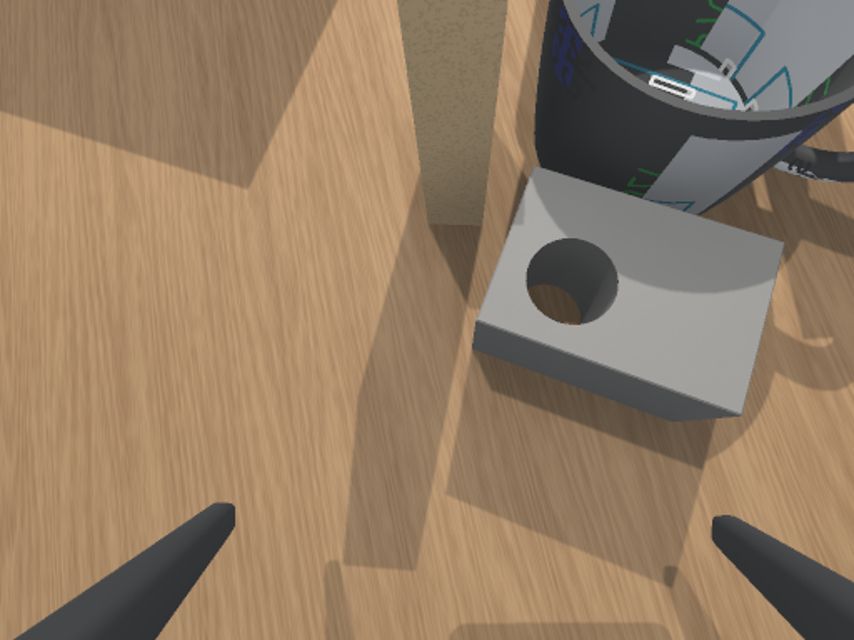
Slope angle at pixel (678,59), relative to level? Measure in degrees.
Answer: Around 0 degrees
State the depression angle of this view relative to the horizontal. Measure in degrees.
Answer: Around 76 degrees
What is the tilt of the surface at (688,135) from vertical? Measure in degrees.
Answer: Around 1 degree
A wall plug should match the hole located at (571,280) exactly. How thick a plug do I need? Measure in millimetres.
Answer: Around 26 millimetres
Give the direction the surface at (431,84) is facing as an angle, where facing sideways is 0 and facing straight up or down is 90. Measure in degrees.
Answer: Around 0 degrees
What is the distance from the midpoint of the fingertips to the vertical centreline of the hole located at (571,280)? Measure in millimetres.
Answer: Around 70 millimetres
